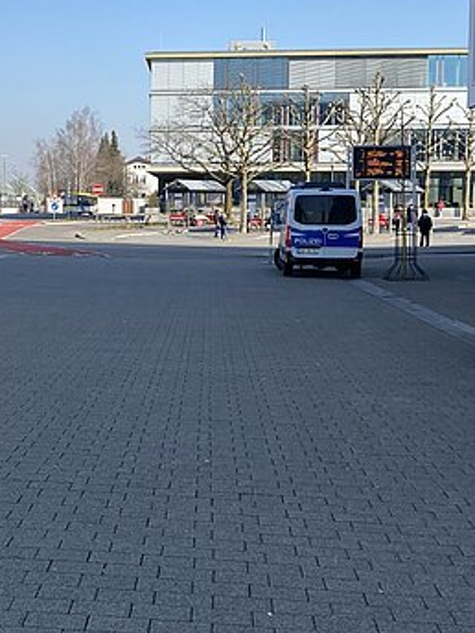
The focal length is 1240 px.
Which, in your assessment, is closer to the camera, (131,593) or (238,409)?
(131,593)

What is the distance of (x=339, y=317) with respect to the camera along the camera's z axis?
70.3ft

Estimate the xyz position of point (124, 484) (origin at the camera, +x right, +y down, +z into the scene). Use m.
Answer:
(-0.74, 1.10, 8.11)

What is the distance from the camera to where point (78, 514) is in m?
7.29

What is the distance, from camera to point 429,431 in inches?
408

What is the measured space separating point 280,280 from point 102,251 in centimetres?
1808

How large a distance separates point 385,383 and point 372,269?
24.8 metres

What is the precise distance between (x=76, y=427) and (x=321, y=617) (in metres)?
4.85

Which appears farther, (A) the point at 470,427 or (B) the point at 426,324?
(B) the point at 426,324

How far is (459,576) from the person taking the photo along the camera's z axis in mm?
6296

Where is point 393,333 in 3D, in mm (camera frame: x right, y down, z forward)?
(2270, 250, 18569)

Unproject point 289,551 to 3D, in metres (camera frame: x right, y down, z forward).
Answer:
(0.27, 1.24, 6.69)

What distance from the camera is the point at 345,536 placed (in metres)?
7.01

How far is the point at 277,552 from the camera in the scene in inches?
262

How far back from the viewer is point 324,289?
94.7ft

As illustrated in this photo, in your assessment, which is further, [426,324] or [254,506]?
[426,324]

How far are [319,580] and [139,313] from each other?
49.8 feet

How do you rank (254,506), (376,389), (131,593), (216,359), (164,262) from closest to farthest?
(131,593) < (254,506) < (376,389) < (216,359) < (164,262)

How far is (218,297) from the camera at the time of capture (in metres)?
25.5

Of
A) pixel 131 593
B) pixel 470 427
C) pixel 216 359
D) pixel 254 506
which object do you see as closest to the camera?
pixel 131 593

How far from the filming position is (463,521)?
24.3 ft

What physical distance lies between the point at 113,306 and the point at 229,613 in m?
17.2

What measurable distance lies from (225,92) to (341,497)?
230ft
